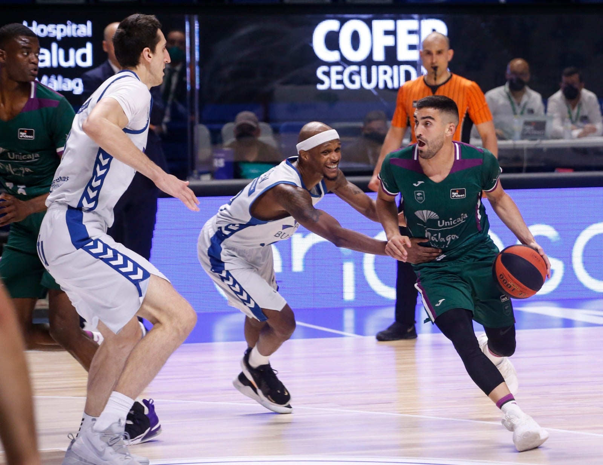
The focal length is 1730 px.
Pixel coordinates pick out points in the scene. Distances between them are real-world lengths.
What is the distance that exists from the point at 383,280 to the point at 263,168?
6.97 feet

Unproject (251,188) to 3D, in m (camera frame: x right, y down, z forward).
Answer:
(-0.26, -0.23, 9.06)

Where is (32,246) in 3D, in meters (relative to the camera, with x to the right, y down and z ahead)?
(-1.35, 0.07, 8.68)

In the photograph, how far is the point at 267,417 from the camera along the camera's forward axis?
9.02 m

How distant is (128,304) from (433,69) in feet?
19.4

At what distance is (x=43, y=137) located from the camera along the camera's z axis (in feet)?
28.4

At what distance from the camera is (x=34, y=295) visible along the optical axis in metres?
8.67

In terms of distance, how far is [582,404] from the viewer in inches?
358

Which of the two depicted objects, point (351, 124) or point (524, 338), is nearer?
point (524, 338)

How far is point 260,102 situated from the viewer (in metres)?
18.3

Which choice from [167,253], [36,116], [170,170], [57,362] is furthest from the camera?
[170,170]

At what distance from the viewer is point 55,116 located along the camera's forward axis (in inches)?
342

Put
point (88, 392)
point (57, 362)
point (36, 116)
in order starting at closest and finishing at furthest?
point (88, 392), point (36, 116), point (57, 362)

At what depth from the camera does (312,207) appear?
8414mm

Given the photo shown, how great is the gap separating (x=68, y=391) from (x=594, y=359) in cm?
349

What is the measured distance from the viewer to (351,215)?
15.0m

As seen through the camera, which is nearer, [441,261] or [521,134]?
[441,261]

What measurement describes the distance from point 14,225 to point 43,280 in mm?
348

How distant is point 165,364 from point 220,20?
720 cm

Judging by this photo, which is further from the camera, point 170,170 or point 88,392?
point 170,170

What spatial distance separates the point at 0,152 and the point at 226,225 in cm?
131

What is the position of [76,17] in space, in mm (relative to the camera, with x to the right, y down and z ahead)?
(-2345, -2241, 18016)

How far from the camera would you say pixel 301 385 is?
10.4 metres
